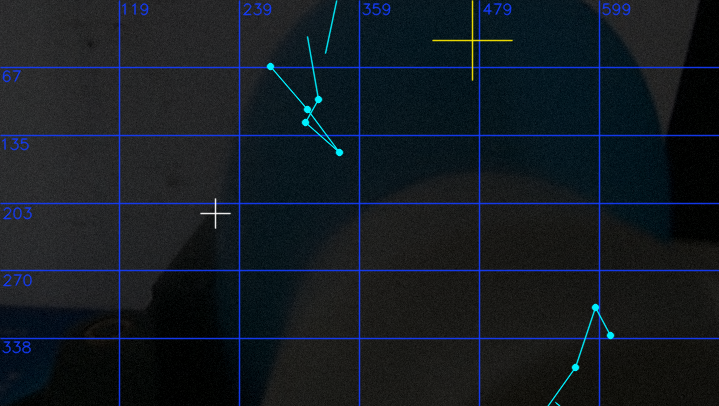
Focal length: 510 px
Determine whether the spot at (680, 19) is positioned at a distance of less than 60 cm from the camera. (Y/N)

Y

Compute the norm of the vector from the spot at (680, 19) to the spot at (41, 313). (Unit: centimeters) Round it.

37

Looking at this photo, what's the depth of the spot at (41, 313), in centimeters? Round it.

28

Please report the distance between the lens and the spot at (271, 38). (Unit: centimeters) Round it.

24

